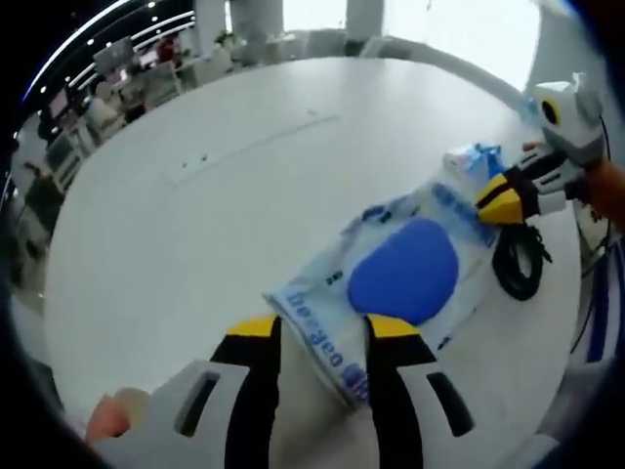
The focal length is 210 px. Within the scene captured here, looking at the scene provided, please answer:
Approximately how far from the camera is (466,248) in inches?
6.56

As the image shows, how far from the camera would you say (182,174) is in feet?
0.78

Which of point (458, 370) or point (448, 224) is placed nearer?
point (458, 370)

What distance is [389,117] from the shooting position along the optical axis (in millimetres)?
334

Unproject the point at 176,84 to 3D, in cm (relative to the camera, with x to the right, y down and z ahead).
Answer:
(-176.7, -177.3, 158.9)

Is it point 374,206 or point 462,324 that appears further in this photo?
point 374,206

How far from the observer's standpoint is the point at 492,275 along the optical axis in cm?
16.0

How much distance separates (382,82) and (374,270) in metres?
0.60

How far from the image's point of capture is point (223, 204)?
20.6 cm

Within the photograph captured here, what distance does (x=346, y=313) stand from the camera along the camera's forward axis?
139 mm

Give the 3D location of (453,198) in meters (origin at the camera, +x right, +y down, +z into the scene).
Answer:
(0.139, -0.032, 0.184)

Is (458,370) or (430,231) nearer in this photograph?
(458,370)

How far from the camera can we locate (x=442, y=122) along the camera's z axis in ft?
1.15

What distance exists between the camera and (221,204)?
206 mm

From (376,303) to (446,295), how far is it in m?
0.06

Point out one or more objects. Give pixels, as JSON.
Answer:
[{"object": "clear plastic bag", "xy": [391, 283]}]

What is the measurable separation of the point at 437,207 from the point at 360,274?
11.2 centimetres

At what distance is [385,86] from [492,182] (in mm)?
475
